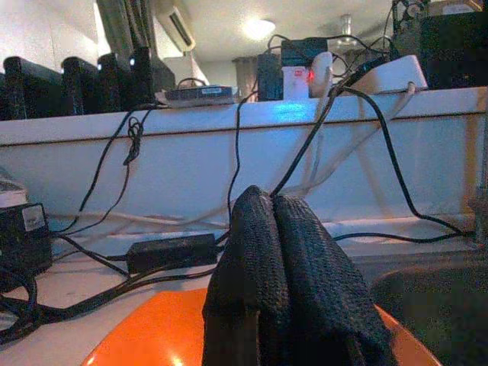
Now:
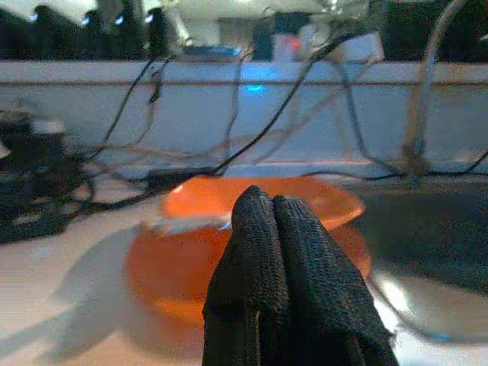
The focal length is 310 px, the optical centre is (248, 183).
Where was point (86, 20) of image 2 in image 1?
[64, 68]
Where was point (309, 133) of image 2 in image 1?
[336, 186]
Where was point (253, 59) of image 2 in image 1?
[257, 99]
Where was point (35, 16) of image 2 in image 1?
[6, 69]
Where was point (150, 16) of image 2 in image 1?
[132, 59]
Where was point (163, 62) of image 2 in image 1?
[146, 111]
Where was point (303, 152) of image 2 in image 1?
[328, 210]
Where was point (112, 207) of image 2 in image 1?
[65, 312]
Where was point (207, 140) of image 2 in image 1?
[204, 202]
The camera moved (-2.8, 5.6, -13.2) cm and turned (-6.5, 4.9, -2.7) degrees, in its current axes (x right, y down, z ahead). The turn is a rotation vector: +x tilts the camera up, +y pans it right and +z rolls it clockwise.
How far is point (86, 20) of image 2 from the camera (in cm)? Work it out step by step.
In image 1: (64, 68)
Lens distortion: small
Without the rotation = (64, 68) rotated by (6.5, -4.9, 2.7) degrees = (22, 7)
Shift in x = 22 − 86 = -64 px
Pixels from centre = 22 − 248 = -226 px
Depth = (focal length × move right − pixels from centre × move ahead) ÷ shift = (310 × (-2.8) − (-226) × (-13.2)) ÷ (-64) = (-868 − 2983.2) ÷ (-64) = -3851.2 ÷ (-64) = 60.2 cm
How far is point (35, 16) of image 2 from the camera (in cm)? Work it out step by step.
In image 1: (6, 69)
Lens distortion: small
Without the rotation = (6, 69) rotated by (6.5, -4.9, 2.7) degrees = (-48, 2)
Shift in x = -48 − 35 = -83 px
Pixels from centre = -48 − 248 = -296 px
Depth = (focal length × move right − pixels from centre × move ahead) ÷ shift = (310 × (-2.8) − (-296) × (-13.2)) ÷ (-83) = (-868 − 3907.2) ÷ (-83) = -4775.2 ÷ (-83) = 57.5 cm
